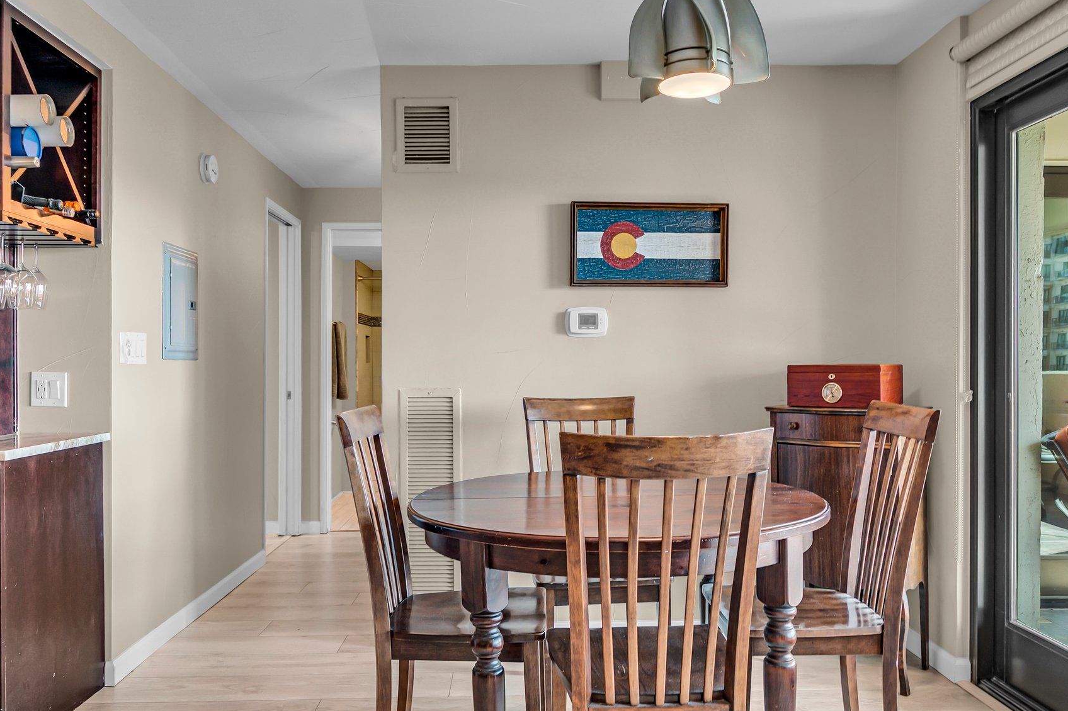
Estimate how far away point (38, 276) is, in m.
2.426
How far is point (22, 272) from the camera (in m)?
2.387
